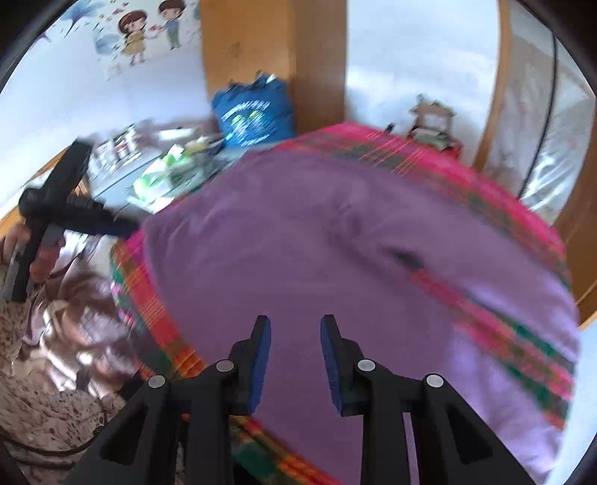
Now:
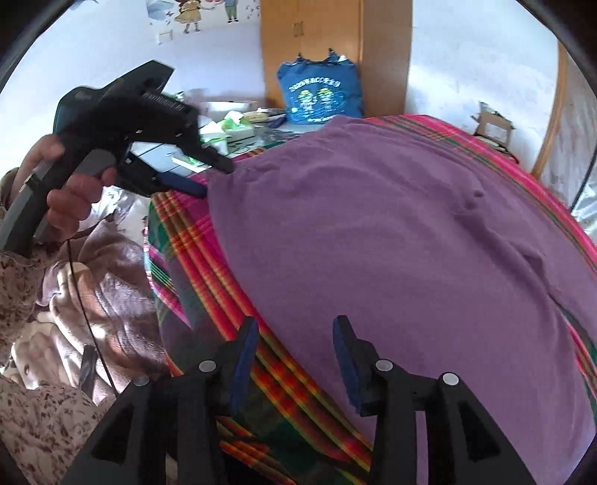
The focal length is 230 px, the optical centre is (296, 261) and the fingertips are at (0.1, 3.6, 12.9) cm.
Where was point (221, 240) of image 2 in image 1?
[152, 282]
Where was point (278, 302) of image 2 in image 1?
[193, 323]
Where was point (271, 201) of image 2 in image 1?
[184, 247]
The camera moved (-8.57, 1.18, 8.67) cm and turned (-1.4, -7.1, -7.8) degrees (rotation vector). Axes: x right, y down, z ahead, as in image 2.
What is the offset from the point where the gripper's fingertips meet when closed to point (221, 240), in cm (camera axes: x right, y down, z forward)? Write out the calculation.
In image 1: (152, 282)
Lens distortion: too large to triangulate
Estimated depth ≈ 18.4 cm
Right of the camera ≈ -6.3 cm
Down from the camera ≈ -1.8 cm
Offset = (right, down, depth) - fingertips = (-6.3, -1.8, 18.4) - (0.1, 3.6, 12.9) = (-6.4, -5.4, 5.5) cm
Between the fingers? no
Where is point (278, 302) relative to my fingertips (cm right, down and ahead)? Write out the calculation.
In image 1: (193, 323)
Lens distortion: too large to triangulate
Estimated depth ≈ 14.7 cm
Right of the camera = (x - centre x) × depth / focal length = (278 - 296) × 14.7 / 230 = -1.2 cm
Down from the camera = (y - centre y) × depth / focal length = (302 - 261) × 14.7 / 230 = 2.6 cm
Offset = (right, down, depth) - fingertips = (-1.2, 2.6, 14.7) - (0.1, 3.6, 12.9) = (-1.3, -1.0, 1.8) cm
Between the fingers? no
